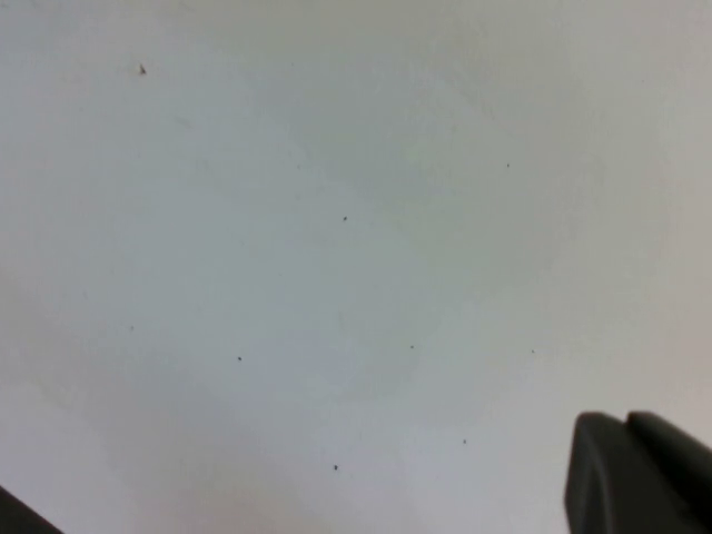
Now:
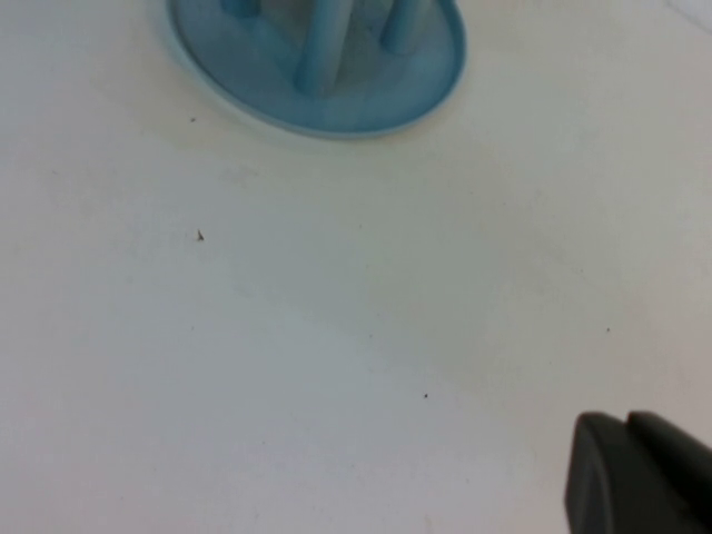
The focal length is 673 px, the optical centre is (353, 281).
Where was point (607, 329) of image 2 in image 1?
[515, 168]
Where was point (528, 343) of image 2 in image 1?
[444, 178]
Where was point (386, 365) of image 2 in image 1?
[318, 194]
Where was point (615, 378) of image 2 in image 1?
[516, 210]
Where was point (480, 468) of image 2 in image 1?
[392, 280]
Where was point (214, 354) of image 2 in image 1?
[165, 179]
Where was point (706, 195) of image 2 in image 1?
[624, 46]
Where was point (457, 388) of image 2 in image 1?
[379, 215]
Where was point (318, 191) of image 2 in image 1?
[260, 31]
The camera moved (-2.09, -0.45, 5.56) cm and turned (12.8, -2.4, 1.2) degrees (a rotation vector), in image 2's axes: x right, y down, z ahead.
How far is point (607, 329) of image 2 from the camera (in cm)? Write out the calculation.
In image 1: (515, 168)
Lens distortion: small
Without the rotation = (515, 168) rotated by (-12.8, 2.4, -1.2) degrees = (542, 315)
Disparity in x = 542 − 607 = -65 px
Pixels from centre = 542 − 353 = 189 px
Depth = (focal length × move right − pixels from centre × move ahead) ÷ disparity = (673 × (-2.09) − 189 × 5.56) ÷ (-65) = (-1406.57 − 1050.84) ÷ (-65) = -2457.41 ÷ (-65) = 37.8 cm
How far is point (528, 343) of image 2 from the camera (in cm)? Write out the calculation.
In image 1: (444, 178)
Lens distortion: small
Without the rotation = (444, 178) rotated by (-12.8, 2.4, -1.2) degrees = (471, 327)
Disparity in x = 471 − 528 = -57 px
Pixels from centre = 471 − 353 = 118 px
Depth = (focal length × move right − pixels from centre × move ahead) ÷ disparity = (673 × (-2.09) − 118 × 5.56) ÷ (-57) = (-1406.57 − 656.08) ÷ (-57) = -2062.65 ÷ (-57) = 36.2 cm
